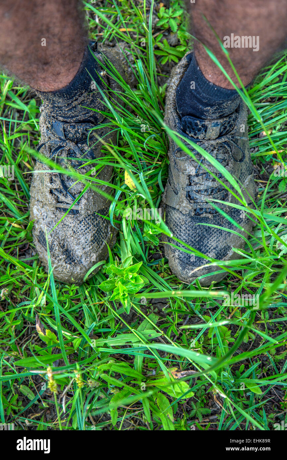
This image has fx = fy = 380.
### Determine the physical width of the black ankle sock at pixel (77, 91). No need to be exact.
0.09 m

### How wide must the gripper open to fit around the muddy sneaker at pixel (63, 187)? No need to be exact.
0.09 m

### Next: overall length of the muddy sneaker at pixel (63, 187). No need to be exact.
0.29 m

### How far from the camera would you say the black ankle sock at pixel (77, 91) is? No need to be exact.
0.40 m

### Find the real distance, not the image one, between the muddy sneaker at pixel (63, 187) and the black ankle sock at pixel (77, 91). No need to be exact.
0.11 m

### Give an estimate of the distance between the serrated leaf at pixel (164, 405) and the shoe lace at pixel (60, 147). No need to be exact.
0.32 m

